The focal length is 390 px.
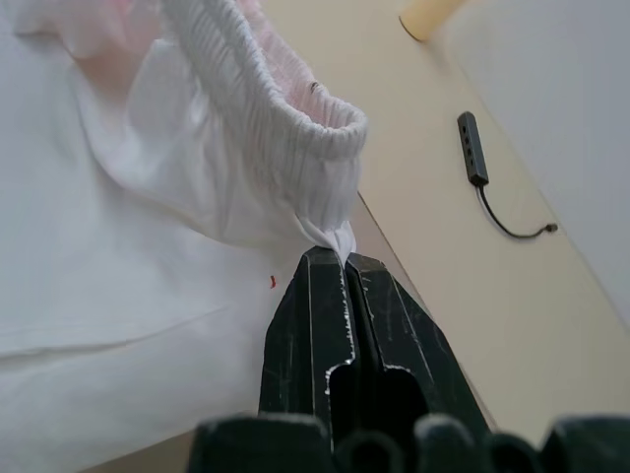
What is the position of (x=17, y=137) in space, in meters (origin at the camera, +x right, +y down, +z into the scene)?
(-0.135, -0.045, 0.177)

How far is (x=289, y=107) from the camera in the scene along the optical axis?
0.080 metres

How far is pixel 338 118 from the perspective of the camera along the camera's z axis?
0.084 meters

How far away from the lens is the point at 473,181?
0.466m

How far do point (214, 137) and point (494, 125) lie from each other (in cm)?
57.4

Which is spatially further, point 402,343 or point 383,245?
point 383,245

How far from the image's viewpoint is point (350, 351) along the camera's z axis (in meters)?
0.060

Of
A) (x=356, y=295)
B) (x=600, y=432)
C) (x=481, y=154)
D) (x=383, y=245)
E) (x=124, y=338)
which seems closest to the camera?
(x=600, y=432)

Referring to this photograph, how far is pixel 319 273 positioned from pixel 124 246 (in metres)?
0.139

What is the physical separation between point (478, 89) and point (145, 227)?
0.552 m

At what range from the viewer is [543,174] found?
1.789 ft

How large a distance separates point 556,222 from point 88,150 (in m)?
0.585

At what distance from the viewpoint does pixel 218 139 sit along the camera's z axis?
11.1 centimetres

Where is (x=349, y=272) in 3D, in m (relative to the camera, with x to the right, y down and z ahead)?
(0.008, 0.007, 0.078)

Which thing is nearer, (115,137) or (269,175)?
(269,175)

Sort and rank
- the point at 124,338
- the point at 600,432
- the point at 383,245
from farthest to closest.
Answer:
1. the point at 383,245
2. the point at 124,338
3. the point at 600,432

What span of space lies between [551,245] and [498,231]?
0.433 ft

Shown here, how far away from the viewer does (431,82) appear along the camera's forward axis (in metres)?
0.558

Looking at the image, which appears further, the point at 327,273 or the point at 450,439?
the point at 327,273

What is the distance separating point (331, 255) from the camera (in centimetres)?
7.9

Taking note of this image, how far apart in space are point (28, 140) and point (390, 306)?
0.632 ft

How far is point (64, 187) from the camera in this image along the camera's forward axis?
0.181 metres

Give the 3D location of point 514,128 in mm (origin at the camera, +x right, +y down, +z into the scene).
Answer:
(292, -153, 556)
